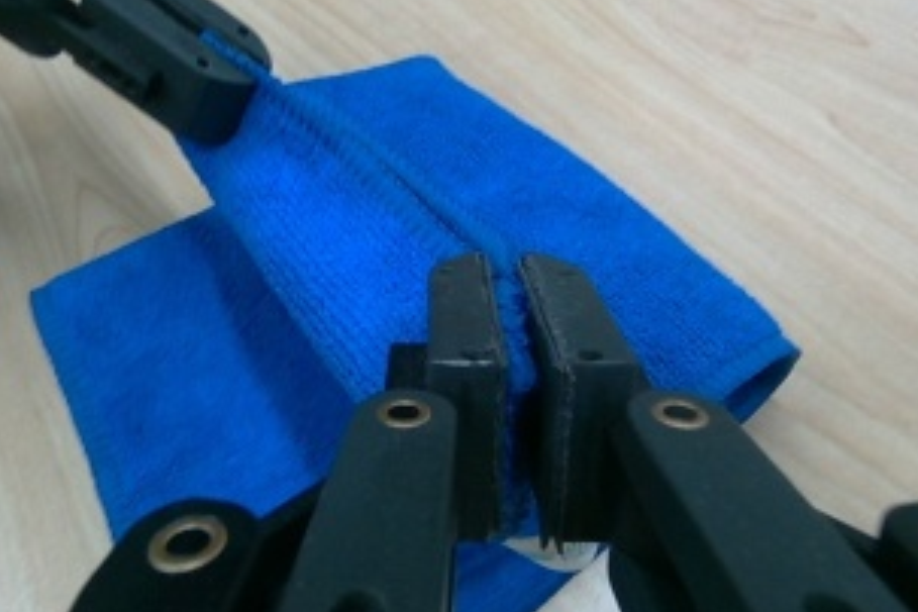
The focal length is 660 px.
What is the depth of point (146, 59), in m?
0.15
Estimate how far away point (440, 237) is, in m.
0.12
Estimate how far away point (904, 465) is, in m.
0.16
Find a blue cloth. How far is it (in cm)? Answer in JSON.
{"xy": [219, 331], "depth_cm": 18.6}
